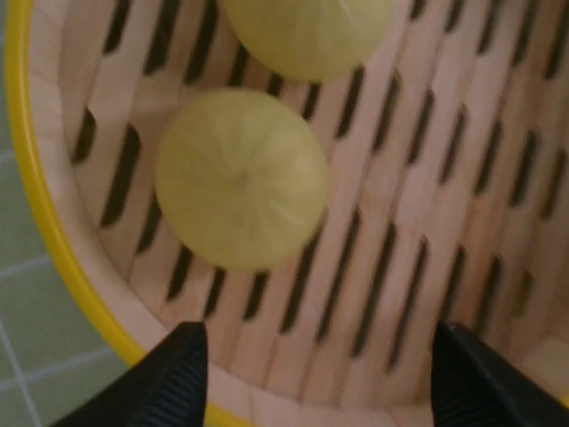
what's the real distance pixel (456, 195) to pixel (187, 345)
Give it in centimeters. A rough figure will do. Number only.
13
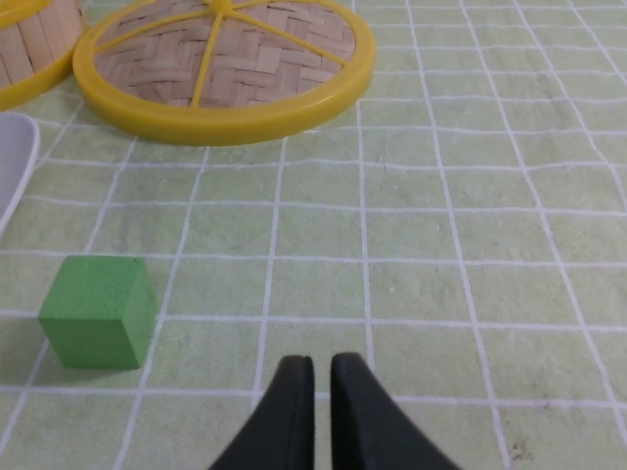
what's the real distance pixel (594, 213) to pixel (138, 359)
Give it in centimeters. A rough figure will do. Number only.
24
